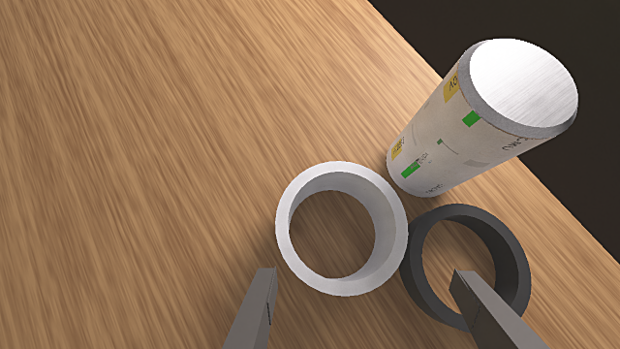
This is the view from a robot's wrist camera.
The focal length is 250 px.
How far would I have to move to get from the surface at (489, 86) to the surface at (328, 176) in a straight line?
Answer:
Approximately 11.4 centimeters
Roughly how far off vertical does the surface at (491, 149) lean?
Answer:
Approximately 0 degrees
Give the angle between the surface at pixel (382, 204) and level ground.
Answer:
Approximately 90 degrees
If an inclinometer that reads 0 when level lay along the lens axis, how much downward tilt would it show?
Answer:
Approximately 69 degrees
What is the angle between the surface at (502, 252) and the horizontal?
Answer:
Approximately 90 degrees
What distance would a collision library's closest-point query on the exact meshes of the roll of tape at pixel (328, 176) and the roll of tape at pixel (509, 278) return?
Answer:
Approximately 1.2 centimeters
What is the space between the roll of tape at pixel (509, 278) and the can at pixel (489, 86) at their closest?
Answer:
Approximately 1.1 centimeters
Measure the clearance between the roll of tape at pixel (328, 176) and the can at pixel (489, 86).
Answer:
Approximately 2.8 centimeters
